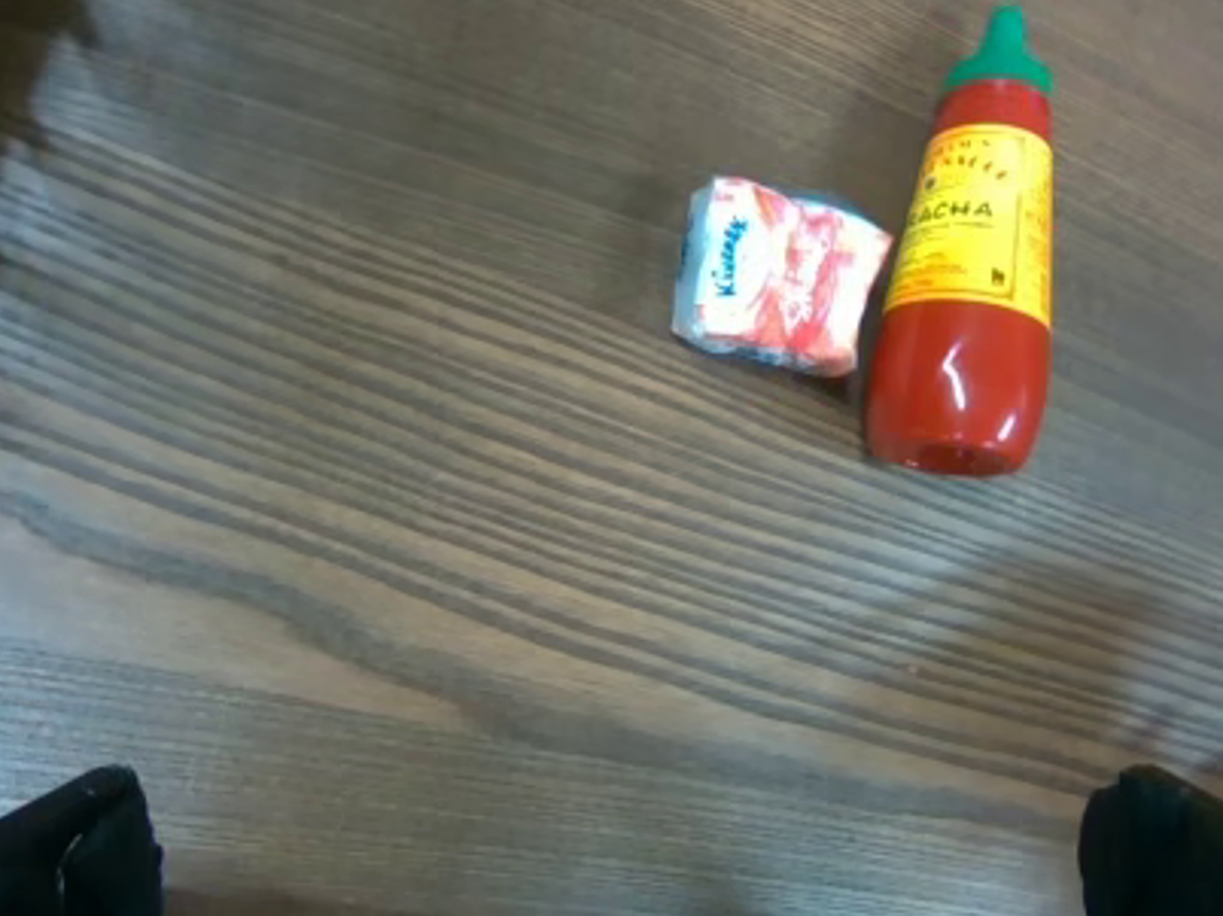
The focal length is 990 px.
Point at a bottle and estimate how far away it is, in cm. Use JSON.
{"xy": [959, 366], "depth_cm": 33.4}
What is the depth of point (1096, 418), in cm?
41.5
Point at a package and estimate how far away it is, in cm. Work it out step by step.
Position in the image: (786, 254)
Edge pixels: (682, 254), (865, 300)
Span in the image = √((865 − 682)² + (300 − 254)²) = 189 px
Physical span ≈ 6.6 cm
Depth = focal length × physical span / span in the image = 990 × 6.6 / 189 = 34.6 cm
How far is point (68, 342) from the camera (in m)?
0.294
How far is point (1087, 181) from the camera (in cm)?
41.4
